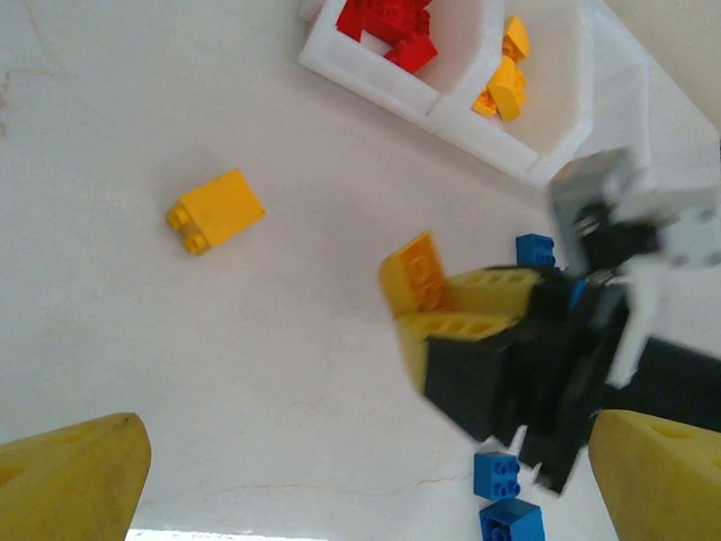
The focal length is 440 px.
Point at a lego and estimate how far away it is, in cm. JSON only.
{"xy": [497, 470], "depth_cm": 34.6}
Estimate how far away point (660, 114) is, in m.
0.657
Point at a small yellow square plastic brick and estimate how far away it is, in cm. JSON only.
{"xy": [221, 207], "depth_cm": 24.1}
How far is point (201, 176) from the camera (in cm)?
26.9
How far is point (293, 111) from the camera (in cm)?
31.0
